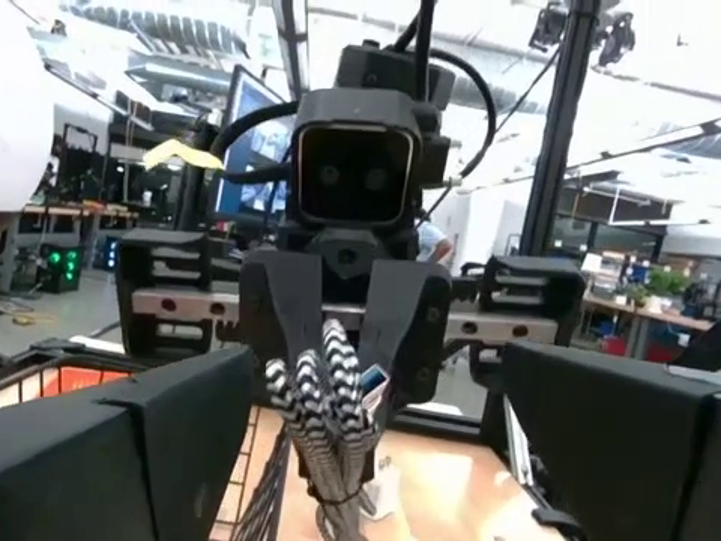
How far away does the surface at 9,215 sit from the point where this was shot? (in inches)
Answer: about 11.0 in
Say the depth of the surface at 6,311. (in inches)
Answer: about 146.7 in
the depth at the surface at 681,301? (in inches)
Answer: about 179.8 in
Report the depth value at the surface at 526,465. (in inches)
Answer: about 27.5 in
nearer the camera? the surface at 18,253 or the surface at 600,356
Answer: the surface at 600,356
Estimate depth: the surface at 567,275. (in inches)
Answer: about 7.5 in
